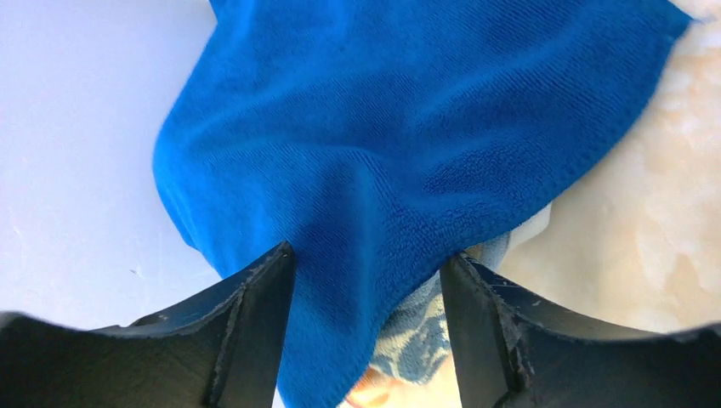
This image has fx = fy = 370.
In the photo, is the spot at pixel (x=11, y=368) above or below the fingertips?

The spot at pixel (x=11, y=368) appears below the fingertips in the photo.

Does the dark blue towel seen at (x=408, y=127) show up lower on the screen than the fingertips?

No.

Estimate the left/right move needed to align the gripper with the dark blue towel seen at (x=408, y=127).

The sideways correction needed to align the end effector with the dark blue towel seen at (x=408, y=127) is 17 millimeters to the right.

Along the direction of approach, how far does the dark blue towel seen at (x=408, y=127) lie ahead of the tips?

Ignoring sideways offset, the dark blue towel seen at (x=408, y=127) is ahead of the fingertips along the gripper's axis by 38 millimeters.

